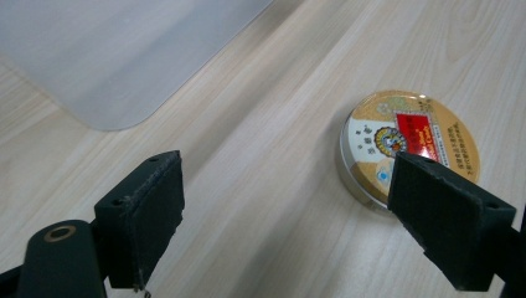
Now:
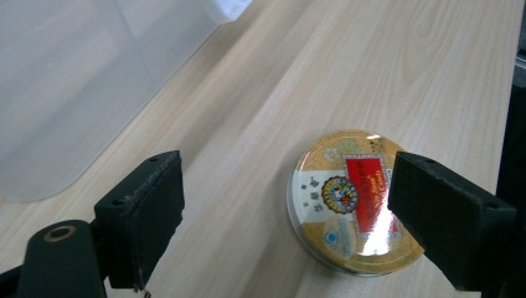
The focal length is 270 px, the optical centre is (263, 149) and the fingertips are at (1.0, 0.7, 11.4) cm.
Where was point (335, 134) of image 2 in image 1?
[386, 92]
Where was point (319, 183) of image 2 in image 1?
[372, 130]
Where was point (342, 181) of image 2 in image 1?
[393, 132]
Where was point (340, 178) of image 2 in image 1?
[391, 128]
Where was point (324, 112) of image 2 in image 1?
[371, 80]
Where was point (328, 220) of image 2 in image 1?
[380, 161]
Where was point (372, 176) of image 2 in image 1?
[420, 130]
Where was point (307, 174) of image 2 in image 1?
[361, 122]
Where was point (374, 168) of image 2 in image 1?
[422, 123]
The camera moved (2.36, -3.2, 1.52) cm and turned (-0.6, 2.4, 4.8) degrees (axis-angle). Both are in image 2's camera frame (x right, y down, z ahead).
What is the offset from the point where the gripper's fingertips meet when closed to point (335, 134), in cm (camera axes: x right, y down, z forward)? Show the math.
In image 1: (386, 92)
Lens distortion: small
Corrected for the turn = (386, 92) rotated by (0.6, -2.4, -4.8) degrees = (368, 81)
Parallax in y = 81 - 134 = -53 px
Pixels from centre = 81 - 149 = -68 px
Depth = (focal length * move down - pixels from centre * move ahead) / parallax = (270 * (-3.2) - (-68) * 1.52) / (-53) = (-864 - (-103.36)) / (-53) = -760.64 / (-53) = 14.4 cm
Right of the camera = (x - centre x) * depth / focal length = (335 - 263) * 14.4 / 270 = 3.8 cm
Down from the camera = (y - centre y) * depth / focal length = (134 - 149) * 14.4 / 270 = -0.8 cm
Offset = (right, down, depth) - fingertips = (3.8, -0.8, 14.4) - (1.0, 0.7, 11.4) = (2.8, -1.5, 3.0) cm
Between the fingers? no
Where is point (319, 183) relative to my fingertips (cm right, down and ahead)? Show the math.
In image 1: (372, 130)
Lens distortion: small
Corrected for the turn = (372, 130) rotated by (0.6, -2.4, -4.8) degrees = (357, 119)
Parallax in y = 119 - 183 = -64 px
Pixels from centre = 119 - 149 = -30 px
Depth = (focal length * move down - pixels from centre * move ahead) / parallax = (270 * (-3.2) - (-30) * 1.52) / (-64) = (-864 - (-45.6)) / (-64) = -818.4 / (-64) = 12.8 cm
Right of the camera = (x - centre x) * depth / focal length = (319 - 263) * 12.8 / 270 = 2.7 cm
Down from the camera = (y - centre y) * depth / focal length = (183 - 149) * 12.8 / 270 = 1.6 cm
Offset = (right, down, depth) - fingertips = (2.7, 1.6, 12.8) - (1.0, 0.7, 11.4) = (1.7, 0.9, 1.4) cm
Between the fingers? maybe
